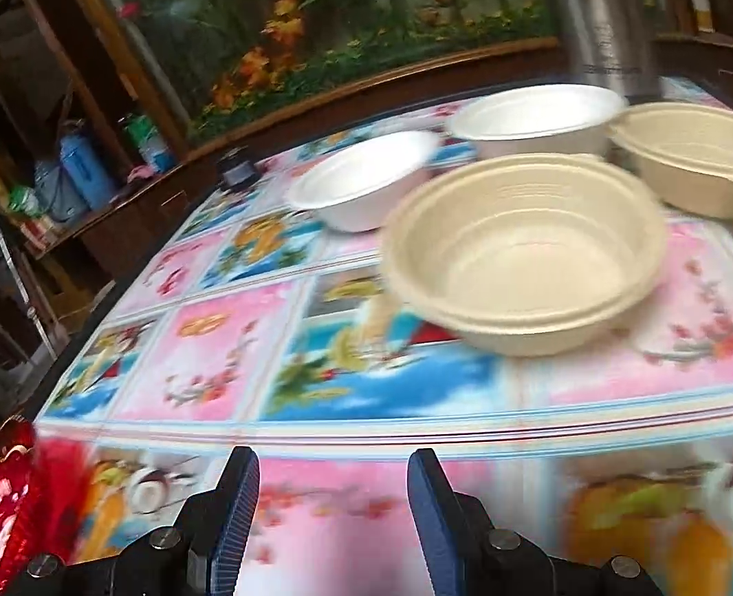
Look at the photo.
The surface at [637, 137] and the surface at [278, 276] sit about 0.305m from each other.
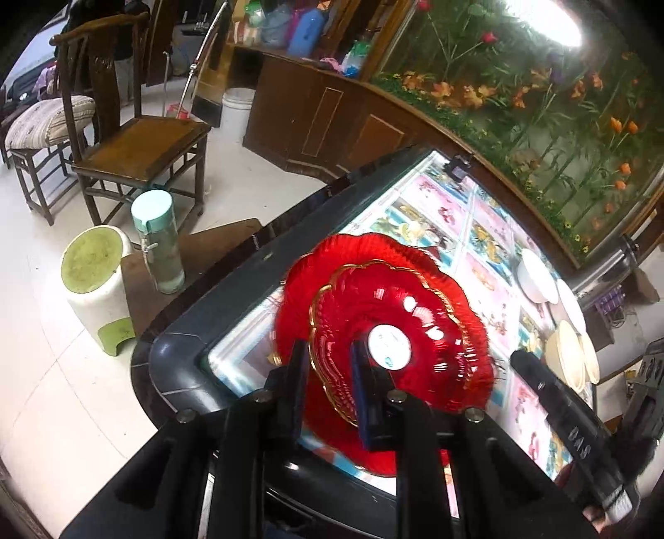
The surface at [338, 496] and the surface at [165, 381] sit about 0.145m from each other.
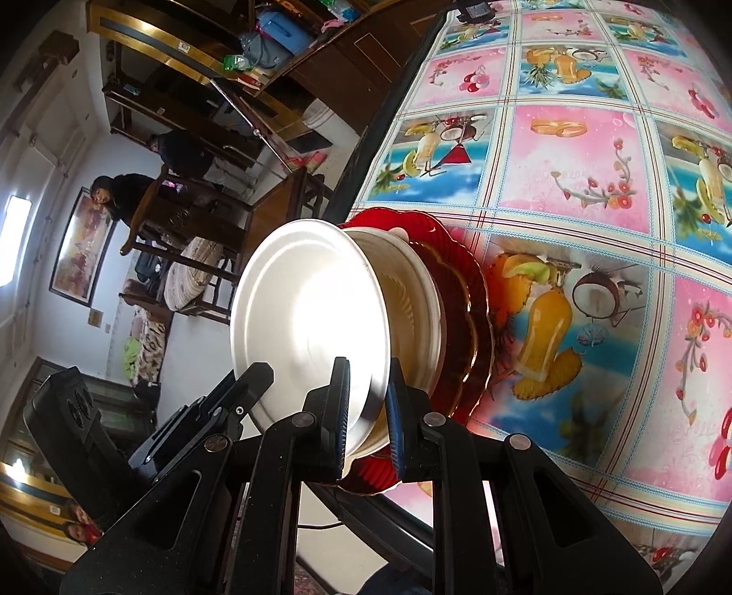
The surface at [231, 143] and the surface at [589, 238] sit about 3.775m from each other.
